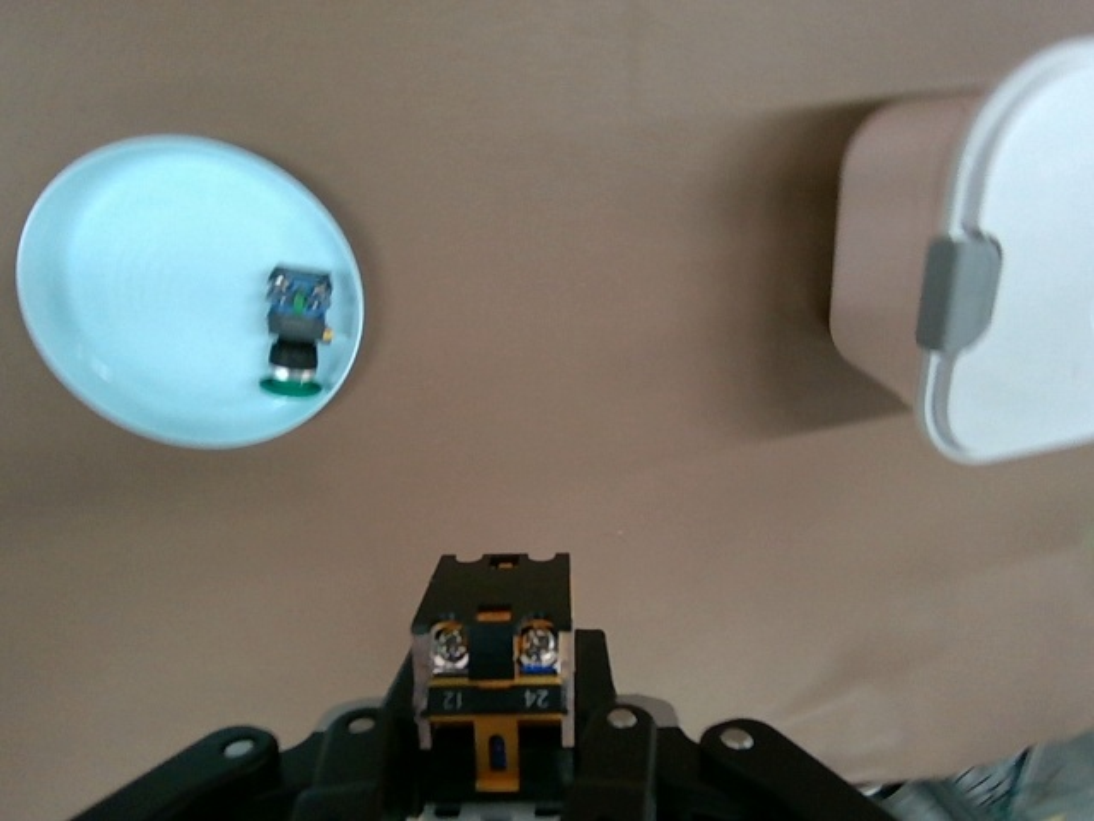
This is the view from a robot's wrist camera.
Let me know whether the grey clip seen at (963, 265) exceeds 2.3 inches in width. No
I need the length of the grey clip seen at (963, 265). (Unit: inches) Just the number. 2.4
